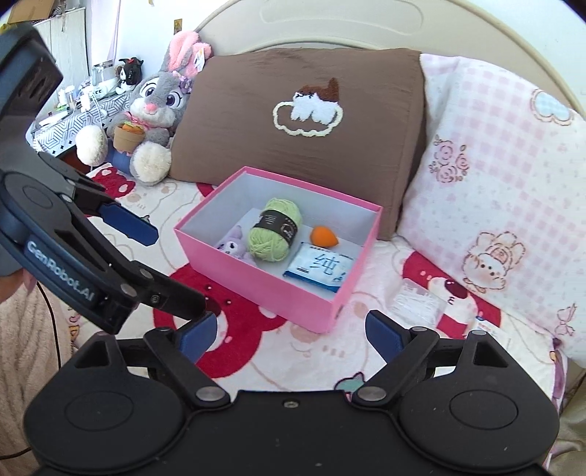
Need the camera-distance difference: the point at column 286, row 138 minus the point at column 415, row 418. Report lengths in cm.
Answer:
46 centimeters
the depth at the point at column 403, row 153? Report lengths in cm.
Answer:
42 centimeters
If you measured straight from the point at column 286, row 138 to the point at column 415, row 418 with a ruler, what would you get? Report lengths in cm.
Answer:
53 centimeters
